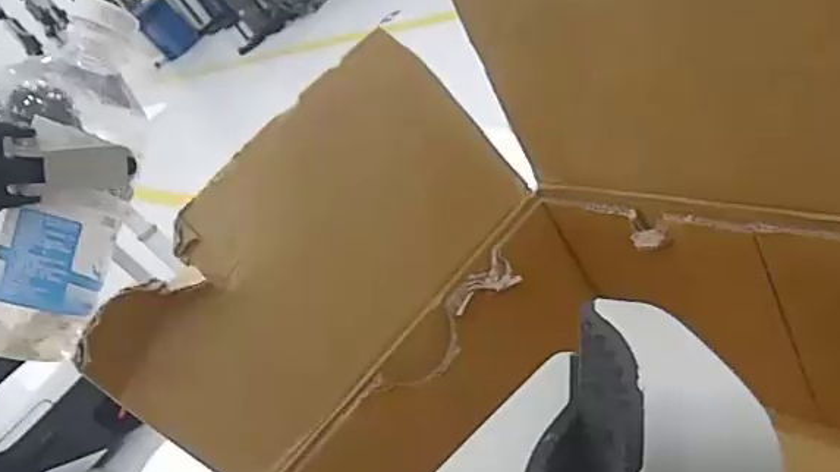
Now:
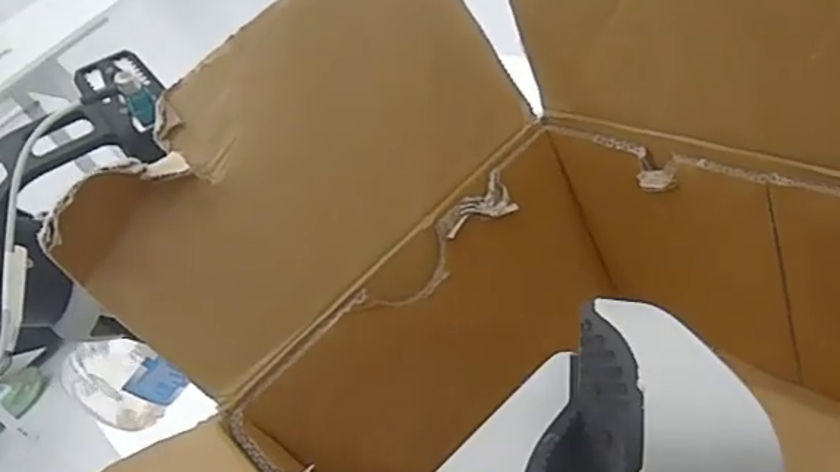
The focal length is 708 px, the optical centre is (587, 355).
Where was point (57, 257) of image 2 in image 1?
[90, 374]
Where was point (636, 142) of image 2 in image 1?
[627, 205]
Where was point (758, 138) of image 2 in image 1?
[738, 190]
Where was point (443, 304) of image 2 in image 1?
[458, 379]
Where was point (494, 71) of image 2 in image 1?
[487, 154]
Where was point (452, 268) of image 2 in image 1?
[463, 344]
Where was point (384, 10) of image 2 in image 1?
[377, 111]
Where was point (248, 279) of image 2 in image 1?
[269, 376]
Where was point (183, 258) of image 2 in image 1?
[207, 363]
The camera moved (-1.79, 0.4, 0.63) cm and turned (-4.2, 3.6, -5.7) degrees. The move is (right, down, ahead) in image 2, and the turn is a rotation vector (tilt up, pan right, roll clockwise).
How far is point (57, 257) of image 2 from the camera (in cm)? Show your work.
Same point in image 1: (90, 374)
Lens distortion: too large to triangulate
Depth ≈ 27.7 cm
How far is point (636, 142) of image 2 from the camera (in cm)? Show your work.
Same point in image 1: (627, 205)
Lens distortion: small
With the camera's turn undone = (627, 205) rotated by (4.2, -3.6, 5.7) degrees = (600, 153)
Parallax in x = 600 − 636 = -36 px
Pixels from centre = 600 − 587 = 13 px
Depth = (focal length × move right − pixels from centre × move ahead) ÷ parallax = (708 × (-1.79) − 13 × 0.63) ÷ (-36) = (-1267.32 − 8.19) ÷ (-36) = -1275.51 ÷ (-36) = 35.4 cm
